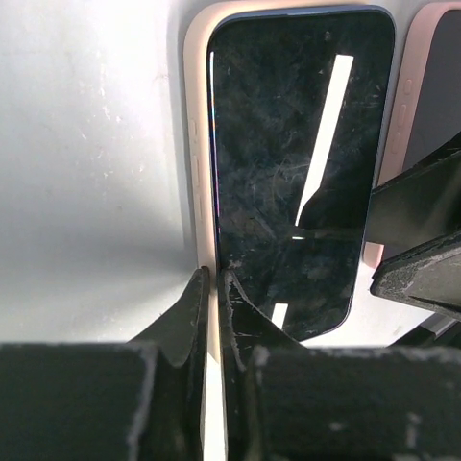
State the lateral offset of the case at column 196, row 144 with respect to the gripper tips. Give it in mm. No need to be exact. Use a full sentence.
The arm's lateral step to align the jaws with the case at column 196, row 144 is 5mm to the left.
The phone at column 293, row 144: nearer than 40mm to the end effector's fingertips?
no
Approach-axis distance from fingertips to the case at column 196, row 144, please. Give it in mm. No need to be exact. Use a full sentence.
Only counting the approach direction, the case at column 196, row 144 is forward of the fingertip plane by 20mm.
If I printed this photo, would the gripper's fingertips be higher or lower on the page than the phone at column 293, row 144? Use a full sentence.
The gripper's fingertips are lower in the photo.
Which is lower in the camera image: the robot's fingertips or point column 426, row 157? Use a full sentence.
The robot's fingertips are lower in the camera image.
